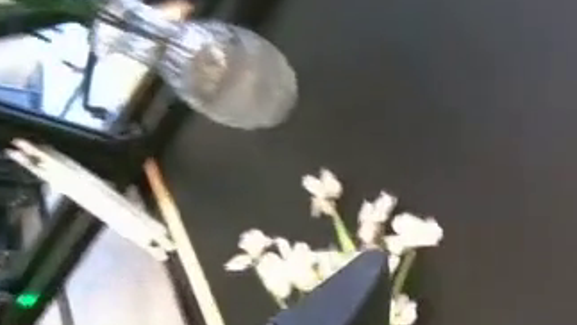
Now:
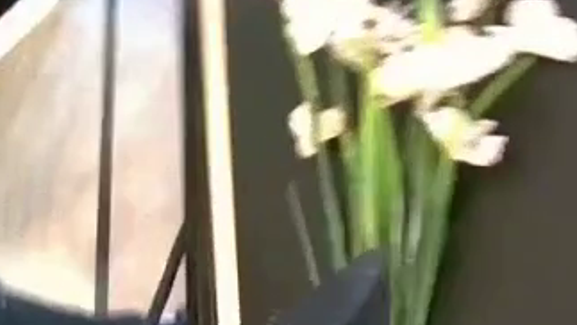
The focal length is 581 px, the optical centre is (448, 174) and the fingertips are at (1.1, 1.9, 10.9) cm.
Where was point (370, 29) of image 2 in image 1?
[317, 269]
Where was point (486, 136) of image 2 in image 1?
[406, 305]
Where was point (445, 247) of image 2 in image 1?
out of view
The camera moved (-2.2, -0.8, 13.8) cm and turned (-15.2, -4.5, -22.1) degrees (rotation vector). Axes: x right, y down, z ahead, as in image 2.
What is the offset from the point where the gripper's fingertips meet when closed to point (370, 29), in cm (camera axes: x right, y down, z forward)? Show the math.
Same point in image 1: (317, 269)
Lens distortion: small
With the camera's turn undone = (317, 269) rotated by (15.2, 4.5, 22.1) degrees = (367, 70)
Shift in y = 70 - 29 = 41 px
Pixels from centre = 70 - 174 = -104 px
Depth = (focal length * move down - pixels from centre * move ahead) / shift = (581 * (-0.8) - (-104) * 13.8) / 41 = (-464.8 - (-1435.2)) / 41 = 970.4 / 41 = 23.7 cm
Right of the camera = (x - centre x) * depth / focal length = (370 - 448) * 23.7 / 581 = -3.2 cm
Down from the camera = (y - centre y) * depth / focal length = (29 - 174) * 23.7 / 581 = -5.9 cm
From the fingertips = (right, down, depth) - fingertips = (-3.2, -5.9, 23.7) - (1.1, 1.9, 10.9) = (-4.3, -7.8, 12.8) cm
Would closing now pinch that exact spot? no
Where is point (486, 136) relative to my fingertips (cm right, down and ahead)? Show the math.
Same point in image 1: (406, 305)
Lens distortion: small
With the camera's turn undone = (406, 305) rotated by (15.2, 4.5, 22.1) degrees = (435, 136)
Shift in x = 435 - 486 = -51 px
Pixels from centre = 435 - 448 = -13 px
Depth = (focal length * move right - pixels from centre * move ahead) / shift = (581 * (-2.2) - (-13) * 13.8) / (-51) = (-1278.2 - (-179.4)) / (-51) = -1098.8 / (-51) = 21.5 cm
Right of the camera = (x - centre x) * depth / focal length = (486 - 448) * 21.5 / 581 = 1.4 cm
Down from the camera = (y - centre y) * depth / focal length = (136 - 174) * 21.5 / 581 = -1.4 cm
From the fingertips = (right, down, depth) - fingertips = (1.4, -1.4, 21.5) - (1.1, 1.9, 10.9) = (0.3, -3.3, 10.6) cm
Would closing now pinch that exact spot? no
